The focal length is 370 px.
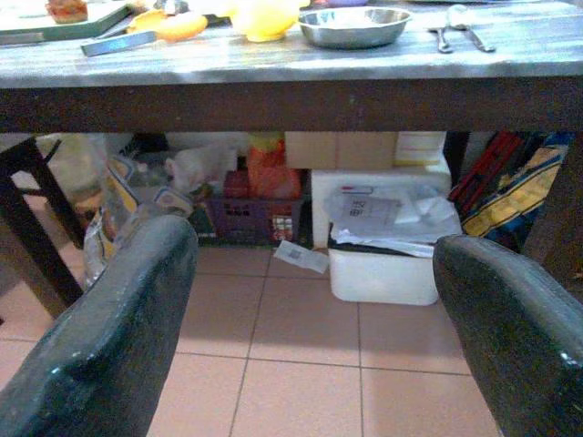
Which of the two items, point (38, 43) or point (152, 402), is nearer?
point (152, 402)

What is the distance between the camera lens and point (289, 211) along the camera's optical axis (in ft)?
3.790

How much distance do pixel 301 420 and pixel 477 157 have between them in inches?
38.33

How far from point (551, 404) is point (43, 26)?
825 millimetres

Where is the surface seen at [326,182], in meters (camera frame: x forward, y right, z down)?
(1.044, 0.087, -0.096)

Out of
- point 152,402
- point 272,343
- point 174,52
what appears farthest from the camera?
point 272,343

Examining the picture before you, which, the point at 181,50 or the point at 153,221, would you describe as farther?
the point at 181,50

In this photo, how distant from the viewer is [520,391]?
67 millimetres

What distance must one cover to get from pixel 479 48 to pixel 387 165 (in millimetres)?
591

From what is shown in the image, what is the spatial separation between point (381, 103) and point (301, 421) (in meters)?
0.685

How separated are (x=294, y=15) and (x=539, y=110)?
0.345 m

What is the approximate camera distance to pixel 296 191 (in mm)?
1128

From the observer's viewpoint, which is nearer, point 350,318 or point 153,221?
point 153,221

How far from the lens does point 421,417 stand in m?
0.793

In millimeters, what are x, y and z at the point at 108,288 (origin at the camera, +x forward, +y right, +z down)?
(66, -33, 13)

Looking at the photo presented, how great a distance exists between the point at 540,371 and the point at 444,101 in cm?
45.6

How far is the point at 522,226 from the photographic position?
918mm

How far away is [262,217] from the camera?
1178 mm

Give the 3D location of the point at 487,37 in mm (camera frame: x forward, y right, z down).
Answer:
(491, 256, -238)

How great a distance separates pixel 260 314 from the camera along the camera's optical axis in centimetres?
103.0

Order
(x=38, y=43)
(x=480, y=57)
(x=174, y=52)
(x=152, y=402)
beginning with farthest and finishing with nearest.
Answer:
(x=38, y=43) → (x=174, y=52) → (x=480, y=57) → (x=152, y=402)

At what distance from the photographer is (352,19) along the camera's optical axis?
1.819ft

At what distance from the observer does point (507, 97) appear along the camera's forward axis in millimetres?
451
